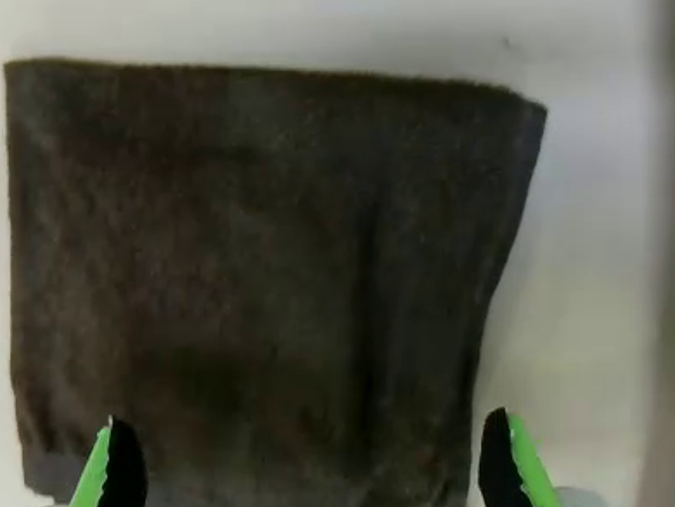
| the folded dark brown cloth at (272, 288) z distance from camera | 18 centimetres. |
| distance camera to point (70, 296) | 19 centimetres. |
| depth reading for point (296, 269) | 17 centimetres. |
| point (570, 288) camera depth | 18 centimetres. |
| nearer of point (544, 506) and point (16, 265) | Point (544, 506). |
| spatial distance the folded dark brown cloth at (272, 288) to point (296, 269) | 1 centimetre. |
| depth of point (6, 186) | 20 centimetres. |
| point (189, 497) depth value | 19 centimetres. |
